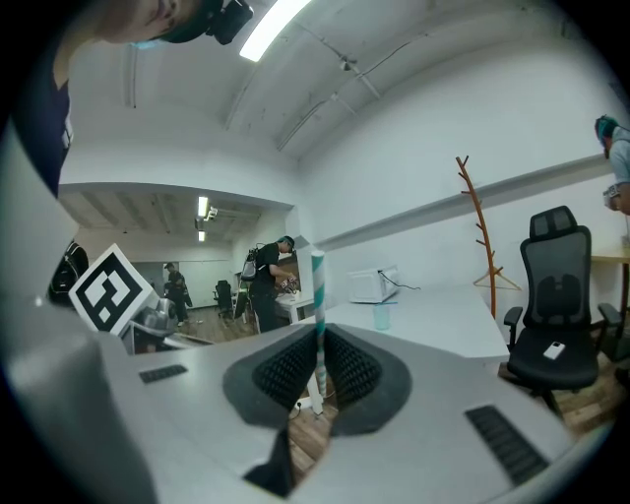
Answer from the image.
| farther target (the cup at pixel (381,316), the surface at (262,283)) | The surface at (262,283). |
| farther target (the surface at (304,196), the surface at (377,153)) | The surface at (304,196). |
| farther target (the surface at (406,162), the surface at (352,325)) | The surface at (406,162). |
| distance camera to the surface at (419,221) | 1.25 m. |
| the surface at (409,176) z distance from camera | 1.19 m. |
